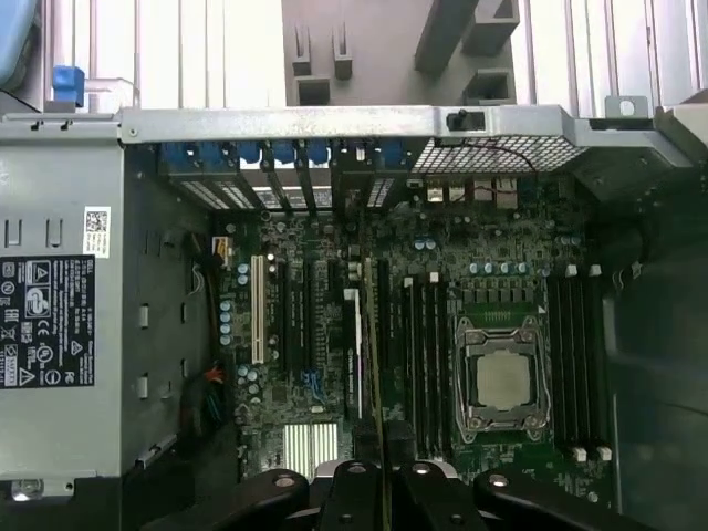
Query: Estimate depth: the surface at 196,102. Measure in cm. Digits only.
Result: 38.9
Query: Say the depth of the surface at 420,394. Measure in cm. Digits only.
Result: 35.8
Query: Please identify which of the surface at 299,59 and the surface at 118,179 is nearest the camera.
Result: surface at 118,179
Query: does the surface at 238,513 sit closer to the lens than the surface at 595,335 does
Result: Yes
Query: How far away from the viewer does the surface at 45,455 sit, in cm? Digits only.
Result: 20.8
